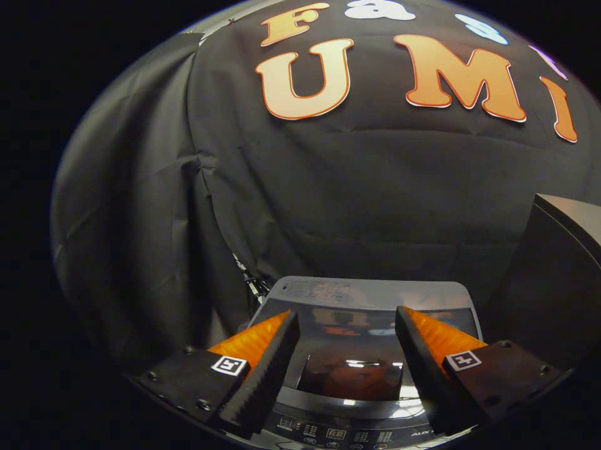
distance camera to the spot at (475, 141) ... 32.4 cm
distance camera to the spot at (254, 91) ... 52.1 cm
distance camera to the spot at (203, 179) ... 65.7 cm
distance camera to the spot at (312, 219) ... 68.7 cm
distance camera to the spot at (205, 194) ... 68.4 cm
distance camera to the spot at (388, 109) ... 39.4 cm
